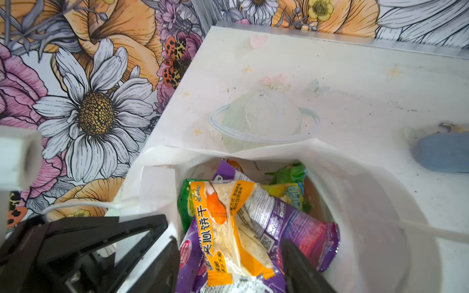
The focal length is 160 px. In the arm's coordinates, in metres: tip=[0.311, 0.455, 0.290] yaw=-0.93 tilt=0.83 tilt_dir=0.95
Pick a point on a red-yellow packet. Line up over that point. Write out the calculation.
Red-yellow packet: at (235, 253)
Where the gripper would land: (248, 235)
Gap right in the image ≈ -0.011 m
Gap up in the image ≈ -0.013 m
Image right, in the arm's axes = (cos(yaw), sin(yaw)) = (cos(-0.93), sin(-0.93)) = (0.598, -0.802)
Image up, in the arm's axes = (-sin(yaw), cos(yaw)) = (0.802, 0.598)
Move = gap right × image right + gap up × image up = -0.011 × (0.598, -0.802) + (-0.013) × (0.802, 0.598) = (-0.017, 0.001) m
Goal = tip + move = (0.311, 0.455) + (-0.017, 0.001) = (0.294, 0.456) m
Distance to move = √((-0.017)² + 0.001²) = 0.017 m
Lined up before moving (within 0.02 m)? 0.017 < 0.02, so yes
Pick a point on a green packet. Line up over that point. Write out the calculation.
Green packet: at (186, 209)
Where the gripper would land: (248, 235)
Gap right in the image ≈ -0.072 m
Gap up in the image ≈ 0.022 m
Image right, in the arm's axes = (cos(yaw), sin(yaw)) = (cos(-0.93), sin(-0.93)) = (0.598, -0.802)
Image up, in the arm's axes = (-sin(yaw), cos(yaw)) = (0.802, 0.598)
Move = gap right × image right + gap up × image up = -0.072 × (0.598, -0.802) + 0.022 × (0.802, 0.598) = (-0.025, 0.071) m
Goal = tip + move = (0.311, 0.455) + (-0.025, 0.071) = (0.286, 0.526) m
Distance to move = √((-0.025)² + 0.071²) = 0.075 m
Lined up before moving (within 0.02 m)? 0.075 ≥ 0.02, so no
